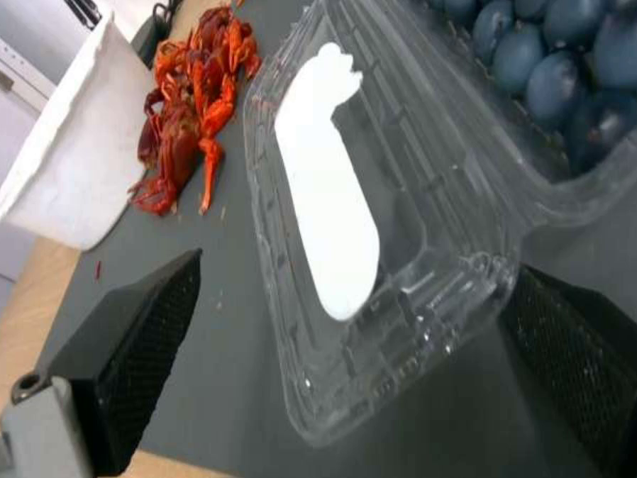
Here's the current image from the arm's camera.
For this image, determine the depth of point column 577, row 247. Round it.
4in
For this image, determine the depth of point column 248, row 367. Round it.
7in
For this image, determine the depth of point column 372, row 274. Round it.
5in
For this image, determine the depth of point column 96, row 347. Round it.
3in
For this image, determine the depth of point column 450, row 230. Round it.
5in
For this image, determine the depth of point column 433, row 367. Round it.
5in
